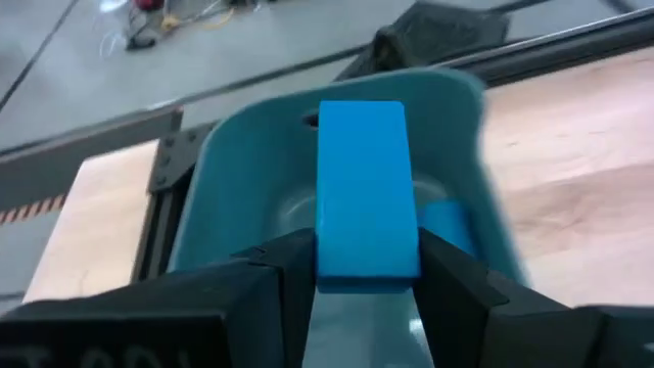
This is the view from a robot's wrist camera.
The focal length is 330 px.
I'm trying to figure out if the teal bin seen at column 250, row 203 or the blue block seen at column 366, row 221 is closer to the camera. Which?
Pretty sure it's the blue block.
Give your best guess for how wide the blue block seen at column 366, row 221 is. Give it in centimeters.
roughly 3.0 cm
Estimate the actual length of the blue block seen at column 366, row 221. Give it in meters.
I'd put the blue block seen at column 366, row 221 at 0.066 m.
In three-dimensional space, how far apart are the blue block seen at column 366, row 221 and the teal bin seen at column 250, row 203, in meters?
Roughly 0.123 m in a straight line.
